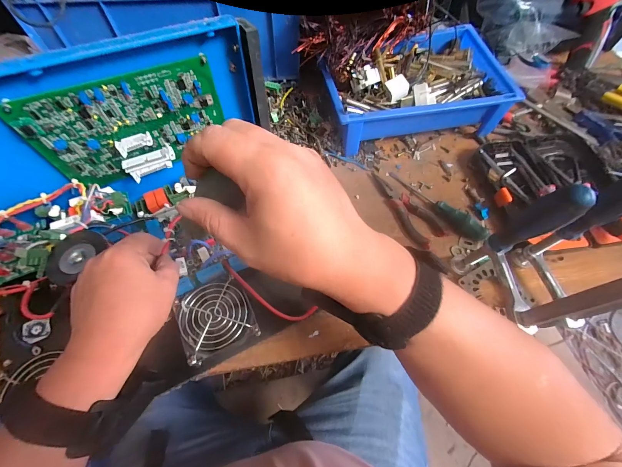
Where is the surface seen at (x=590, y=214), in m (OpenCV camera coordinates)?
(0.308, -0.021, 0.302)

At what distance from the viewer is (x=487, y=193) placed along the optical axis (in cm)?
45.9

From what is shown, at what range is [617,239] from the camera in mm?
386

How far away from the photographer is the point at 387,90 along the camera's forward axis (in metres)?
0.442

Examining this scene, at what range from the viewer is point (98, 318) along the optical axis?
0.213m

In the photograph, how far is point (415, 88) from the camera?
1.464ft

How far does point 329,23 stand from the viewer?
46.1 cm

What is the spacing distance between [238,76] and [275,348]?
1.133 feet

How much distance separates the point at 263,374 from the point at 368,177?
2.836 feet

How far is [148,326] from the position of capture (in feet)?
0.743

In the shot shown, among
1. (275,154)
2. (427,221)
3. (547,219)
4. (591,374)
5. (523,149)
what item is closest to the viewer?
(275,154)

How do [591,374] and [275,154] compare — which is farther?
[591,374]

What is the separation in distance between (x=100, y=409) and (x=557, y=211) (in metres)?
0.412

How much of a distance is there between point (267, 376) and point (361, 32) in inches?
41.64

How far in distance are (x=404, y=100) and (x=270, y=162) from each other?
40.2 cm

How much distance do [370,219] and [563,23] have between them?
26.36 inches

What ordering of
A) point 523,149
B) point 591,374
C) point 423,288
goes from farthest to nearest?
1. point 591,374
2. point 523,149
3. point 423,288

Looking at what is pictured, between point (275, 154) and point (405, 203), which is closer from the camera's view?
point (275, 154)

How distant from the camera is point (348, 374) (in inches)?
20.19

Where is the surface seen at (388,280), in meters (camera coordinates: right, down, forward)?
(0.045, 0.028, 0.161)

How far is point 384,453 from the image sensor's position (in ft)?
1.331

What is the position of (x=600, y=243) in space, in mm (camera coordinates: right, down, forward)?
(423, 15, 401)

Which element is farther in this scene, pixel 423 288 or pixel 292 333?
pixel 292 333
